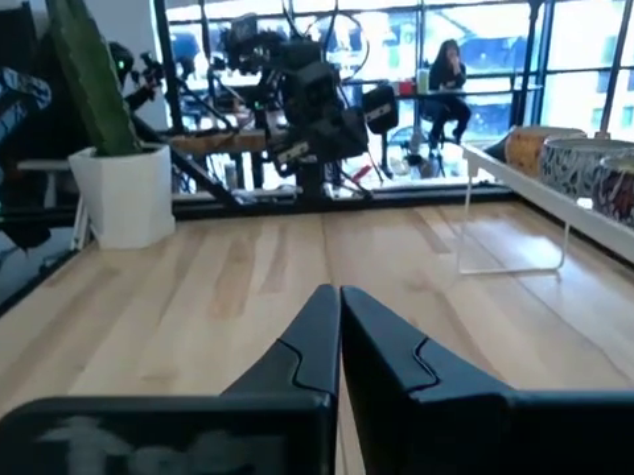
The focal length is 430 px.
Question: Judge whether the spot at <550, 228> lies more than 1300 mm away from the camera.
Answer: No.

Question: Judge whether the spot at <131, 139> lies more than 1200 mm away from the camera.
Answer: No.

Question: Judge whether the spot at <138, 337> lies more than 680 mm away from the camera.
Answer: No.

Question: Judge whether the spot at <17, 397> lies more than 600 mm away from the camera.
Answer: No.

